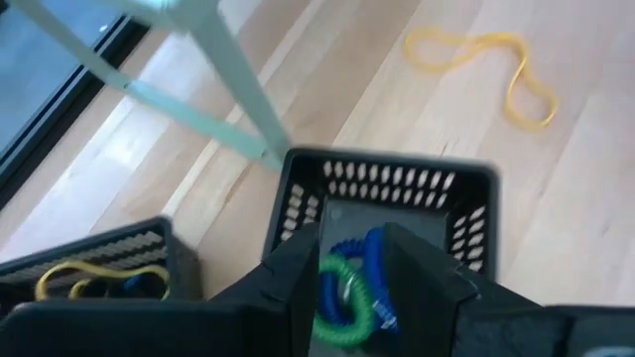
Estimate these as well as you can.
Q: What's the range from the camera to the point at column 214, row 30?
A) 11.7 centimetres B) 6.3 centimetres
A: A)
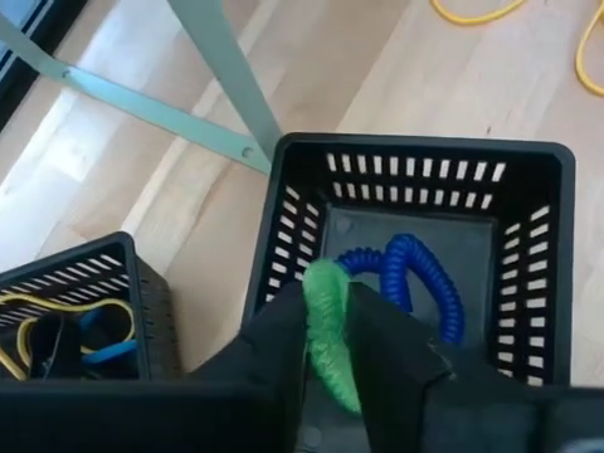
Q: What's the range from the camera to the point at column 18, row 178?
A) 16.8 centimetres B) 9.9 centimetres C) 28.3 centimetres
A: C)
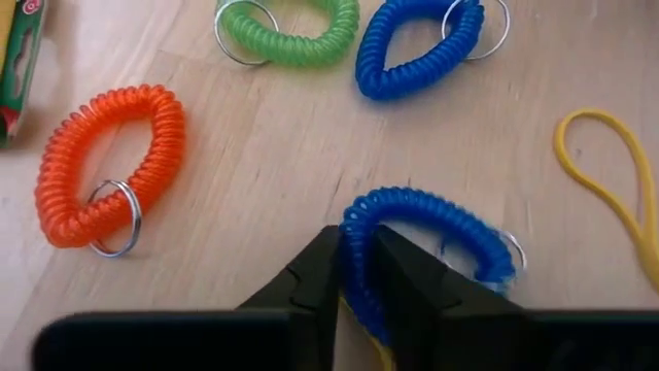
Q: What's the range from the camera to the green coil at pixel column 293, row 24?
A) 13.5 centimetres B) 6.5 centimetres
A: A)
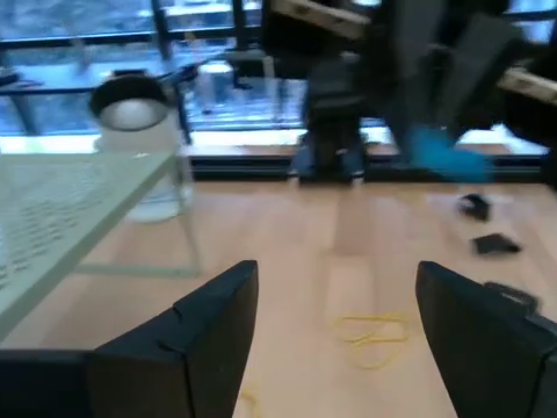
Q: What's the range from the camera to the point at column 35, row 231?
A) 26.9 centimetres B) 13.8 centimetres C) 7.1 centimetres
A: A)
